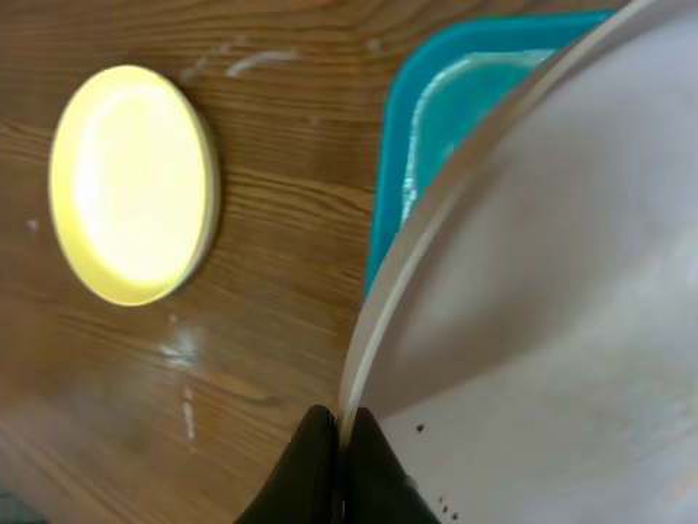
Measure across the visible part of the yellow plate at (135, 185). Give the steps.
True span ≈ 18.3 cm
Edges: (124, 66), (143, 304)
Span in pixels = sqrt((143 - 124)^2 + (304 - 66)^2) = 239 px
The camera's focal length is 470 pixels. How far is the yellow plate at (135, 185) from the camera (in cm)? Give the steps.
Distance = focal length * true span / span in pixels = 470 * 18.3 / 239 = 36.0 cm
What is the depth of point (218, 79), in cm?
34.4
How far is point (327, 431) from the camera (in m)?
0.082
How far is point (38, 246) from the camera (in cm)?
47.3
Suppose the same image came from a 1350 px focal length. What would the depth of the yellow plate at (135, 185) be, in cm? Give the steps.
Distance = focal length * true span / span in pixels = 1350 * 18.3 / 239 = 103.4 cm
